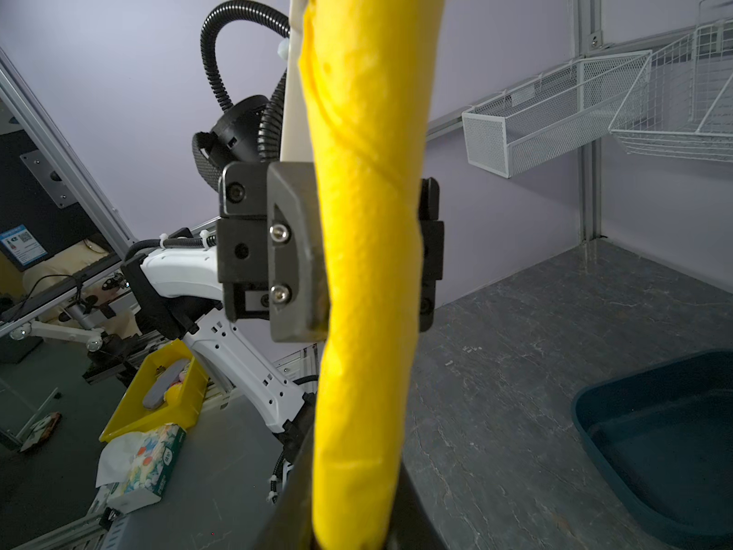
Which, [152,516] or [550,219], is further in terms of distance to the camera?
[550,219]

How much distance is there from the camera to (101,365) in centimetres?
108.2

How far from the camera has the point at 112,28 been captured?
1.589 feet

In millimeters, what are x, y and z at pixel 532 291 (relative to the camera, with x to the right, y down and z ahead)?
(378, 34, 736)

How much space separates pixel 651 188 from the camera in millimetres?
668

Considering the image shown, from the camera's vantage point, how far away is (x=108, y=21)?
18.87 inches

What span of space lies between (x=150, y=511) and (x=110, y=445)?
158 mm

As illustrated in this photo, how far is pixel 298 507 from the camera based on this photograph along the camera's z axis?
6.3 cm

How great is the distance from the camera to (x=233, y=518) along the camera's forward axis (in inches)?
20.83

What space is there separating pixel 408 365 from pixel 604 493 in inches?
20.52

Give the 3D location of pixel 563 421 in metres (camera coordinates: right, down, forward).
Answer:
(0.296, 0.207, 0.494)

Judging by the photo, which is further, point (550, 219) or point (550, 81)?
point (550, 219)

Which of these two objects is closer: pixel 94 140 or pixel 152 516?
pixel 94 140

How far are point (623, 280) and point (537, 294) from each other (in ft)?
0.517

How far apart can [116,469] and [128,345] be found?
2.285 feet

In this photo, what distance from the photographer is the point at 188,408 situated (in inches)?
28.62

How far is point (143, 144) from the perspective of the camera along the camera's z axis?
56.3 cm
